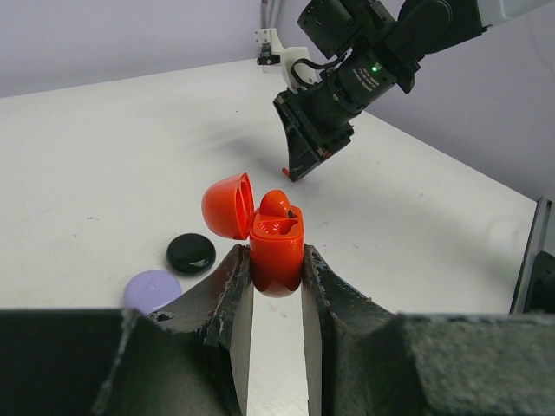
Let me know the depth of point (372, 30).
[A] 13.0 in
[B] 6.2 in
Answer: A
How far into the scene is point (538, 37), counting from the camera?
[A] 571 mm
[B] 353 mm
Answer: A
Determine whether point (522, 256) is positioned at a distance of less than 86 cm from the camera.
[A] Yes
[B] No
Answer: A
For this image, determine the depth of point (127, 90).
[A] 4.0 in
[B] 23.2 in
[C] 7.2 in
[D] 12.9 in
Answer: B
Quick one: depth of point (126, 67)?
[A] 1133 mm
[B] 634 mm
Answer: B
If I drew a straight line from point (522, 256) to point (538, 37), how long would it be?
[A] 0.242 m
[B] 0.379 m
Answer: B
